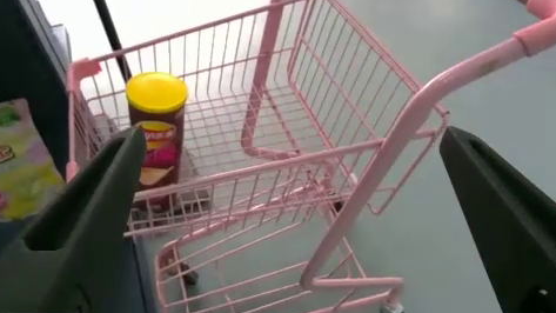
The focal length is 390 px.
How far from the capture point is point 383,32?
204.4 centimetres

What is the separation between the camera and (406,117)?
44.3 centimetres

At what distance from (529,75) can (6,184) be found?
2043 millimetres

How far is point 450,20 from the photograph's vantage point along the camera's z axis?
2133mm

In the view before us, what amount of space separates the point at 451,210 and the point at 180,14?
165.0 cm

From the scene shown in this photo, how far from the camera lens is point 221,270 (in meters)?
1.129

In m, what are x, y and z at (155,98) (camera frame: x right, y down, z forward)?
(-0.140, -0.066, 0.435)

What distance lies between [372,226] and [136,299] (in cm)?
73.0

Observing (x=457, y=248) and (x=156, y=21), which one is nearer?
(x=457, y=248)

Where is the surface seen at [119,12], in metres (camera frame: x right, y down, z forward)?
(-0.868, -0.786, 2.066)

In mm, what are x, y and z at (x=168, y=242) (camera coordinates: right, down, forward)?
(-318, 251, 1112)

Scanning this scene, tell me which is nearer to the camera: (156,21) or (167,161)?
(167,161)

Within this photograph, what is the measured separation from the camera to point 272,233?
119.0cm

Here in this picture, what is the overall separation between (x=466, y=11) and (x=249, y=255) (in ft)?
6.208

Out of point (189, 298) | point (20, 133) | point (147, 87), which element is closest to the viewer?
point (147, 87)

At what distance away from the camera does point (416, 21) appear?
6.953 ft

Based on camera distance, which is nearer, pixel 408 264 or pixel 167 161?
pixel 167 161

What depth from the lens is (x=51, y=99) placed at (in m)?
0.773

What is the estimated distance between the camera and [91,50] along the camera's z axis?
1.761 m

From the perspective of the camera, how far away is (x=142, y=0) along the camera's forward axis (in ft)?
7.075

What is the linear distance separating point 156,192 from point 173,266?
69.7cm

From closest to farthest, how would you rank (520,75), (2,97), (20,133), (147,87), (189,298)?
1. (147,87)
2. (20,133)
3. (2,97)
4. (189,298)
5. (520,75)

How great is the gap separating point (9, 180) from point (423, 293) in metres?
1.060
